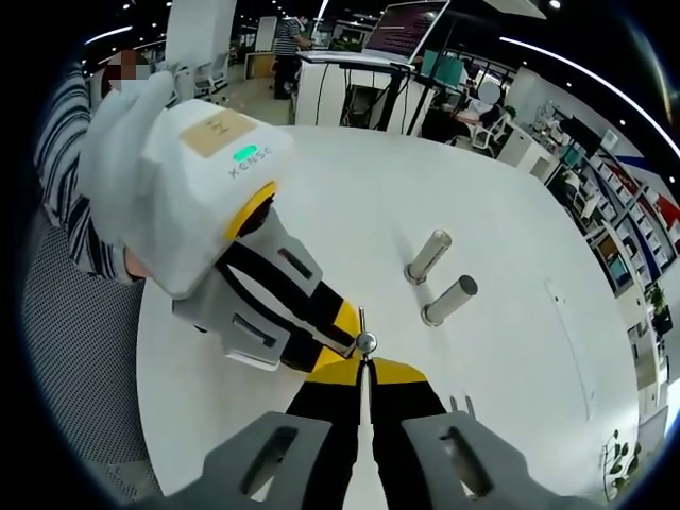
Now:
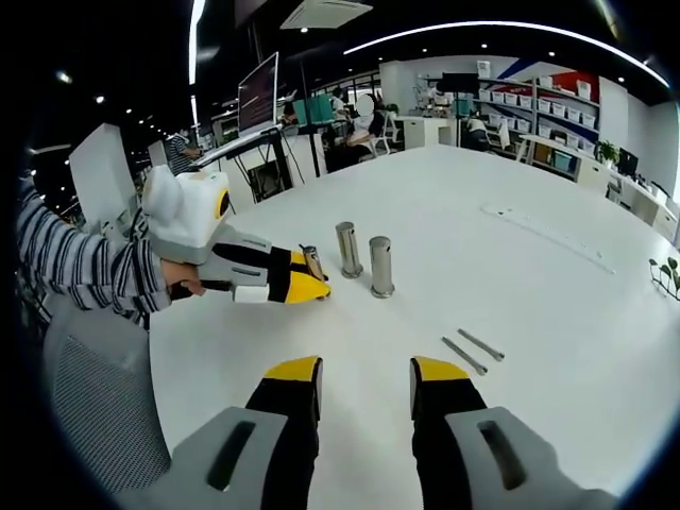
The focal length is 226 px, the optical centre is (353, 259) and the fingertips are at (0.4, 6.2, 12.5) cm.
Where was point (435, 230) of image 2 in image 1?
[503, 278]
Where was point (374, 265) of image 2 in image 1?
[446, 296]
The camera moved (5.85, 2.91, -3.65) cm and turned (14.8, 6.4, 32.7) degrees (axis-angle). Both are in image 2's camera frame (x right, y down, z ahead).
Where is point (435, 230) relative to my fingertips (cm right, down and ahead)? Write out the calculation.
Match in image 1: (503, 278)
Lens distortion: too large to triangulate
Depth by eye ≈ 32.9 cm
Right of the camera ≈ 12.5 cm
Down from the camera ≈ -4.6 cm
From the fingertips = (right, down, depth) − fingertips = (12.5, -4.6, 32.9) − (0.4, 6.2, 12.5) = (12.1, -10.8, 20.4) cm
Between the fingers? no
